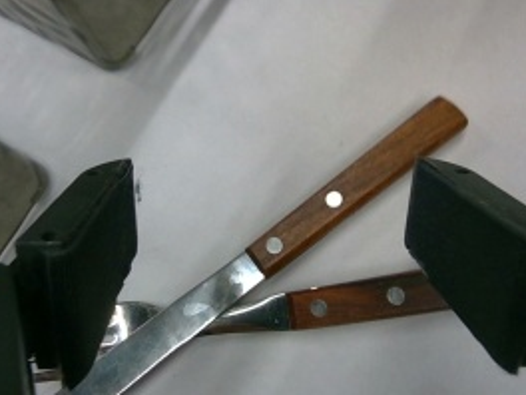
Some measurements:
Looking at this picture, how long is the riveted brown wooden handle seen at (437, 120), in mm?

95 millimeters.

What's the grasp width for the riveted brown wooden handle seen at (437, 120), in mm?

14 millimeters.

What's the depth of the riveted brown wooden handle seen at (437, 120) in this frame, in mm?

163 millimeters.

